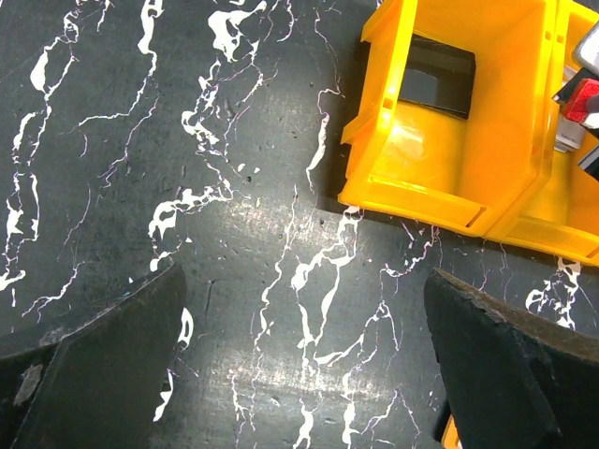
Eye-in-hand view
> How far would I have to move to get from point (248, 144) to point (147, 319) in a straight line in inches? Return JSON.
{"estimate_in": 8.1}
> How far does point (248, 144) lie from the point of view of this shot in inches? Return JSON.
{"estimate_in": 11.9}
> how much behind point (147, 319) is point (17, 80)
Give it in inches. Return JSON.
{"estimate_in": 6.0}
